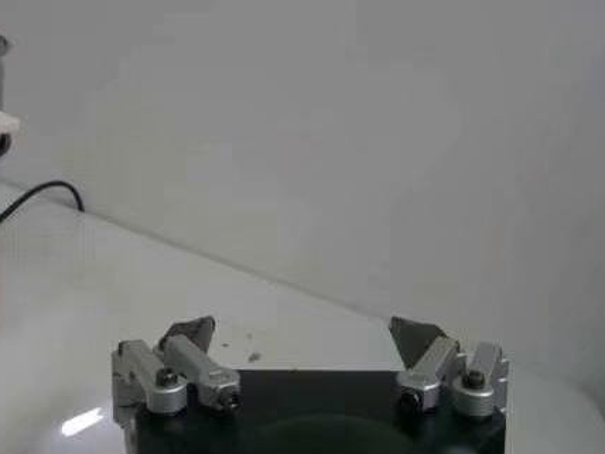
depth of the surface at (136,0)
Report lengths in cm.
It's 51.5 cm away.
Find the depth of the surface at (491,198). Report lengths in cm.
About 48.0 cm.
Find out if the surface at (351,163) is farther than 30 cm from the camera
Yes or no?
yes
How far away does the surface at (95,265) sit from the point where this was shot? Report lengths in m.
Maybe 0.492 m.
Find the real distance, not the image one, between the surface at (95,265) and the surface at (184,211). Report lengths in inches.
Best guess: 5.0 in.
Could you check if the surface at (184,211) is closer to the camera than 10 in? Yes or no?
no
